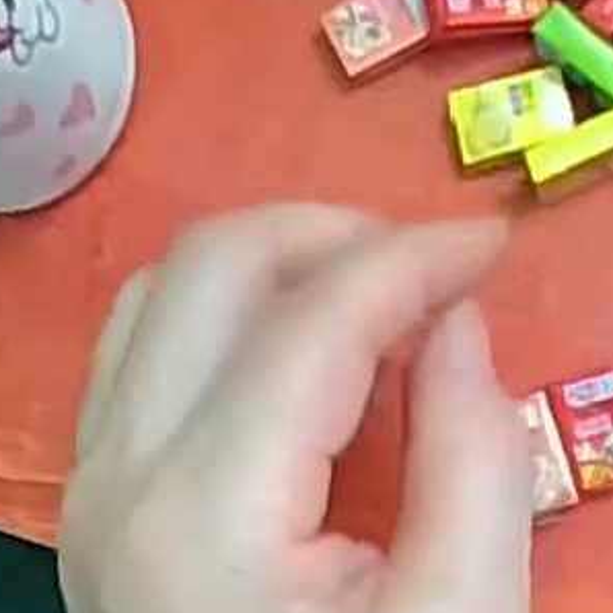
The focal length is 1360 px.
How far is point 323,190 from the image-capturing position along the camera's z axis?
1.005ft

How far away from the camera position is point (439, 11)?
0.295 meters

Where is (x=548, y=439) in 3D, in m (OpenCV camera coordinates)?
(0.051, 0.028, 0.281)

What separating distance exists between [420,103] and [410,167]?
0.014 metres

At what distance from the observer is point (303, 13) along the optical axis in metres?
0.314

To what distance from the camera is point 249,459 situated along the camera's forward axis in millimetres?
199

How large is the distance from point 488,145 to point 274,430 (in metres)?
0.114

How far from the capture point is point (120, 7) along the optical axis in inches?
12.26

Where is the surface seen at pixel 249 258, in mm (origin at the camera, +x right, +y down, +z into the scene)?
(-9, -8, 229)

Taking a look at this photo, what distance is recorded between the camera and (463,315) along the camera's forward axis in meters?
0.237

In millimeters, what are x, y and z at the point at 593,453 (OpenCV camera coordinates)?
(59, 30, 277)

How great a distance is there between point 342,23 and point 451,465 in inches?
4.91

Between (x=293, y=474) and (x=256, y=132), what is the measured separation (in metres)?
0.129

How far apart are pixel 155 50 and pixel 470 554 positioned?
0.158 m

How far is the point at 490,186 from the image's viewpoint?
297 mm

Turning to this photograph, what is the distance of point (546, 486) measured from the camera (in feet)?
0.911

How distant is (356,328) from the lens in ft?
0.696
